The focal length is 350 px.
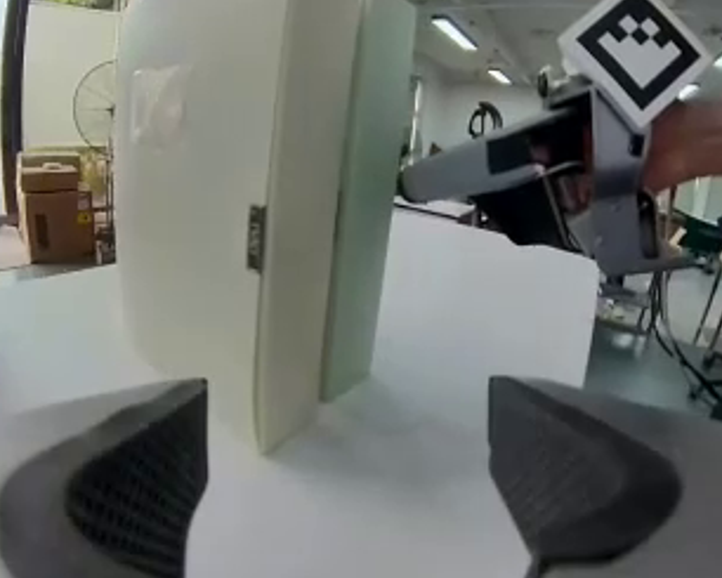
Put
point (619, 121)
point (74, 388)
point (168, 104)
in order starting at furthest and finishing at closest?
point (74, 388) → point (168, 104) → point (619, 121)

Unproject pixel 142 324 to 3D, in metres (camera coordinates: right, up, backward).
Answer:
(-0.195, -0.039, -0.295)

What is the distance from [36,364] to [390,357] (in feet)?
1.126

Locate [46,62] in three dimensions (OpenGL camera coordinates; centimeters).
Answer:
(-259.2, 169.3, -187.5)

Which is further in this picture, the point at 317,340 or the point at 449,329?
the point at 449,329

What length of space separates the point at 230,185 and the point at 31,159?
2.966 metres

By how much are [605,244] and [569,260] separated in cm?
60.9

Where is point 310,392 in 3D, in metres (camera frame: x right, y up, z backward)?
(-0.037, -0.078, -0.264)

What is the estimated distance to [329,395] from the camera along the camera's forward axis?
0.971ft

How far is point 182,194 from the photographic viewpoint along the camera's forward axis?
21.0cm

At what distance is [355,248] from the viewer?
0.823 ft

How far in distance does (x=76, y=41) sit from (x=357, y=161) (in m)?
3.536

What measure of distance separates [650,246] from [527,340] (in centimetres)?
24.6

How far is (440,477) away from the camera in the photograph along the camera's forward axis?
0.796 feet

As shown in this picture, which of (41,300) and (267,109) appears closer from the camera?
(267,109)

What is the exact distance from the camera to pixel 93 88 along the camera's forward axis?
2241 millimetres

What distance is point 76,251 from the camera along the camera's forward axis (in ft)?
6.856

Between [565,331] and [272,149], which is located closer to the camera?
[272,149]

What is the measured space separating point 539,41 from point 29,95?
19.033ft

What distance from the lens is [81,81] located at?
2.127 metres

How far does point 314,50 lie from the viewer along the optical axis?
154mm

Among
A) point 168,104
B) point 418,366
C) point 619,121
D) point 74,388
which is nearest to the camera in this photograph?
point 619,121

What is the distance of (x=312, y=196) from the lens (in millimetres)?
195
